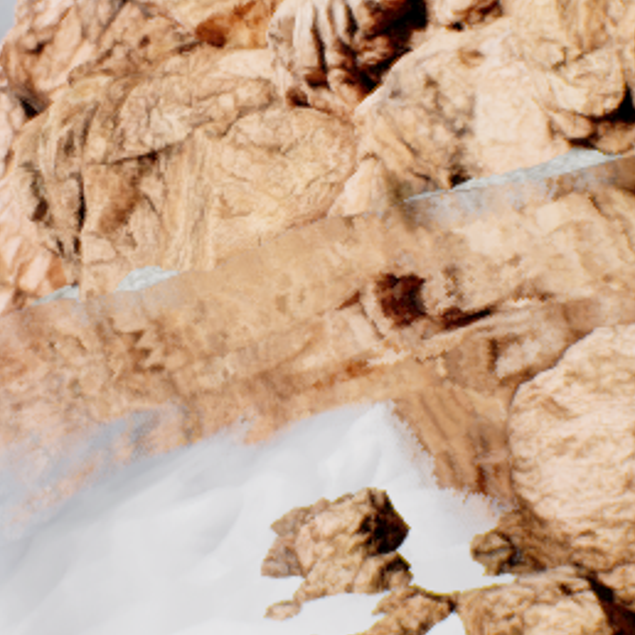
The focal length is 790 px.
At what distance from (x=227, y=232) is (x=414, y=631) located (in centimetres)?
3687

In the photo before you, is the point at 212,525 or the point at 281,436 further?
the point at 281,436

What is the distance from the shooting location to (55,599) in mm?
15245

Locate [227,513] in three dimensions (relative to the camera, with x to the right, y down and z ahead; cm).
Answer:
(-191, 380, 1601)

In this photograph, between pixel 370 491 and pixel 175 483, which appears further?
pixel 175 483

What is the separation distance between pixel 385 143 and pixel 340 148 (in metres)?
7.38

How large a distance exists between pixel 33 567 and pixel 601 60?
24636 millimetres

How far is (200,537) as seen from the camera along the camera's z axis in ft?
50.8

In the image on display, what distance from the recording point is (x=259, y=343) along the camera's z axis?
86.4 ft

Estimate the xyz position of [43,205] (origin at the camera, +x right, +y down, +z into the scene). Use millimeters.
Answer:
(-21313, -8658, 57593)

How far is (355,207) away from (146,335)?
47.1 feet

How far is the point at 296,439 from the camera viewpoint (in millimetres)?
18032

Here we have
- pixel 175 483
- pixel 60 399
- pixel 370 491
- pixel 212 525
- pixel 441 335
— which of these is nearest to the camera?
pixel 370 491

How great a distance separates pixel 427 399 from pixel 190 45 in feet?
174

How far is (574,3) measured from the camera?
2879 centimetres

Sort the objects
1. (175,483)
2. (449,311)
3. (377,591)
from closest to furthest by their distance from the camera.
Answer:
1. (377,591)
2. (175,483)
3. (449,311)

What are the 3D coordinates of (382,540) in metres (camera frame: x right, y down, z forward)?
(0.86, 3.33, 12.84)

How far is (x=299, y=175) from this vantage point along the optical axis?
4712cm

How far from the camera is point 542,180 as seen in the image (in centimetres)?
3270

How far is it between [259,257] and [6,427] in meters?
17.1

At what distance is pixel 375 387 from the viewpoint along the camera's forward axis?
1917 cm

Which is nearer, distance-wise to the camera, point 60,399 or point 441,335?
point 441,335

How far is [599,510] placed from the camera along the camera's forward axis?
10077 mm
